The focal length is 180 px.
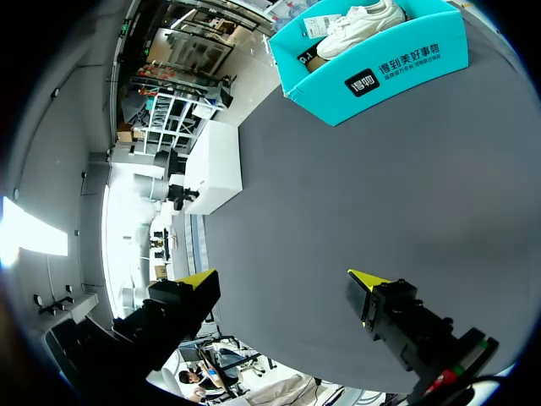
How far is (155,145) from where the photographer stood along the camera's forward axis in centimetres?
382.2

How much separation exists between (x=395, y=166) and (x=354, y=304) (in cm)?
27.9

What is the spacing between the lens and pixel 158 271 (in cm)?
334.6

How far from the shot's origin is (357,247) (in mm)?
327

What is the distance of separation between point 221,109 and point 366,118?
11.240ft

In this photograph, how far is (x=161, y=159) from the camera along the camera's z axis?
364.8cm

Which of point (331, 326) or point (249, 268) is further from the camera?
point (249, 268)

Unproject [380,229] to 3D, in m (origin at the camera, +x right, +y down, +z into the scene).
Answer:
(0.181, 0.040, 0.293)

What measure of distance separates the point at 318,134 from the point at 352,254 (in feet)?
0.949

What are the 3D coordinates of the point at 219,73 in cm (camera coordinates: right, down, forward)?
(-179.5, -379.1, 368.4)

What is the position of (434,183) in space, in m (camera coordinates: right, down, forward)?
(0.258, -0.043, 0.218)

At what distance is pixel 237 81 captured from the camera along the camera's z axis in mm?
2718

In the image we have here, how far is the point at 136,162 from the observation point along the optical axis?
3469 mm

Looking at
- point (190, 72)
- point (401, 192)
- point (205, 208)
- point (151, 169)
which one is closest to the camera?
point (401, 192)

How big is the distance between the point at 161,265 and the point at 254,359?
3.133 metres

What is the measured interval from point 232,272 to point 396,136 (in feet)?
2.437

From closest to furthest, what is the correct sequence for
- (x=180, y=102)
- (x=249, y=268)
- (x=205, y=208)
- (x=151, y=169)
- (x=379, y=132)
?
(x=379, y=132) → (x=249, y=268) → (x=205, y=208) → (x=180, y=102) → (x=151, y=169)

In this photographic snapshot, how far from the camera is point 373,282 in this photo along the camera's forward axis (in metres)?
0.086

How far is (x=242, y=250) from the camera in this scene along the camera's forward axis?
25.23 inches

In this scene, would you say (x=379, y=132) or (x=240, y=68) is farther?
(x=240, y=68)

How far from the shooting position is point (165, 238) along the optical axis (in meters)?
3.117

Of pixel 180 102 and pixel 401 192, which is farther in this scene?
pixel 180 102

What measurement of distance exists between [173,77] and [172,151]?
1.592 m
